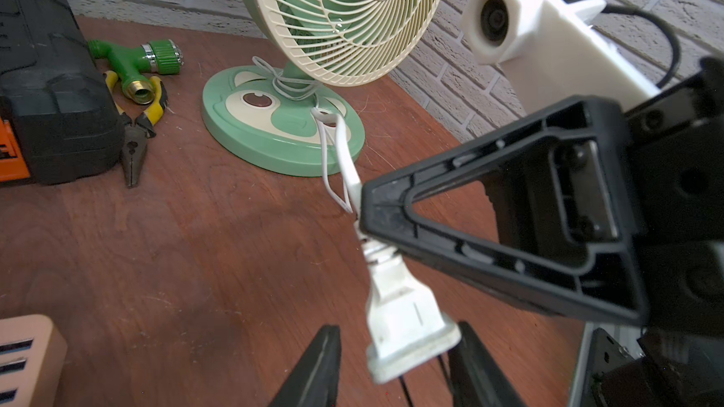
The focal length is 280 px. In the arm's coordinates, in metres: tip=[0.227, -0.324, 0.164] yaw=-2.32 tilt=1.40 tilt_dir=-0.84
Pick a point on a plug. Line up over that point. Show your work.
Plug: pixel (405, 304)
Going straight down, the gripper lands at: (398, 327)
Offset right in the picture ≈ -0.005 m, ignoring height (the point only appears right of the landing spot because of the viewpoint)
Offset up in the picture ≈ -0.001 m
Picture right, in the arm's axes = (cos(yaw), sin(yaw)) = (cos(-2.32), sin(-2.32)) = (-0.681, -0.732)
Picture up, in the arm's axes = (-sin(yaw), cos(yaw)) = (0.732, -0.681)
Move = offset right * picture right + offset up * picture up = -0.005 * (-0.681, -0.732) + (-0.001) * (0.732, -0.681) = (0.003, 0.004) m
New position = tip + move = (0.227, -0.324) + (0.003, 0.004) = (0.230, -0.320) m
Distance to move = sqrt(0.003^2 + 0.004^2) = 0.005 m
Lined up before the move (within 0.02 m)? 0.005 < 0.02, so yes
